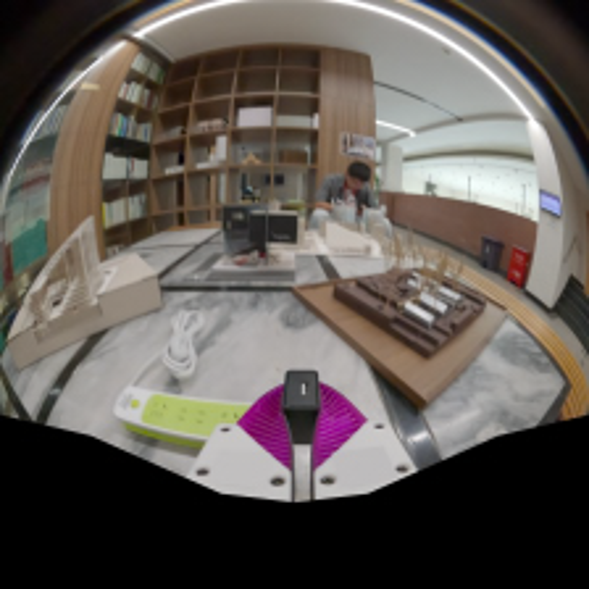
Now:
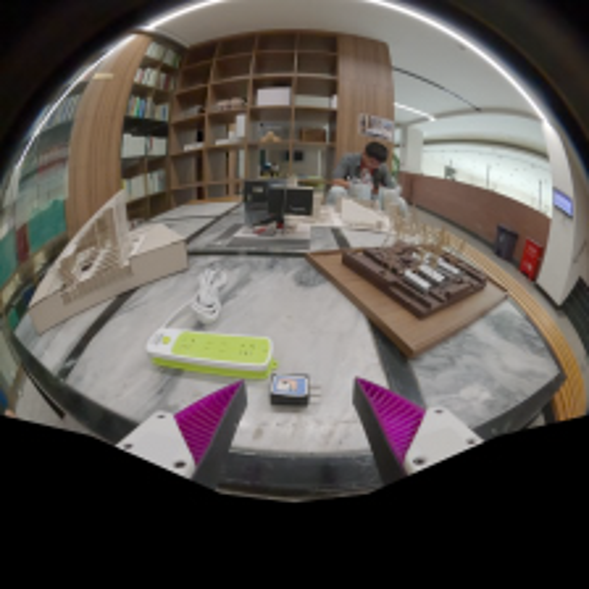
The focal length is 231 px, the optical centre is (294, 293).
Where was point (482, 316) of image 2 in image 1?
[487, 343]
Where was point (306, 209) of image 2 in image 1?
[290, 236]
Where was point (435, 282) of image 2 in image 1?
[438, 313]
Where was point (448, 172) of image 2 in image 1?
[428, 187]
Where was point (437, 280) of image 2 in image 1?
[440, 310]
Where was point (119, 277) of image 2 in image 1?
[89, 316]
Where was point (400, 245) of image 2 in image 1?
[395, 272]
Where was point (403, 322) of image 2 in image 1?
[409, 364]
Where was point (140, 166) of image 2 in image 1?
[122, 189]
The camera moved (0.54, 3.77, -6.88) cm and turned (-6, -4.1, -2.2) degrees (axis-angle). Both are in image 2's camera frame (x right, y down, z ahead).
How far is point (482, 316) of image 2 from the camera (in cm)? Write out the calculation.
Match in image 1: (487, 343)
Lens distortion: too large to triangulate
Depth ~ 43.1 cm
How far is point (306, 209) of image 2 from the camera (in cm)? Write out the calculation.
Match in image 1: (290, 236)
Lens distortion: small
Corrected for the turn = (290, 236) rotated by (6, 4.1, 2.2) degrees = (309, 210)
Parallax in x = 309 - 306 = 3 px, too small to triangulate
Depth ~ 75.4 cm
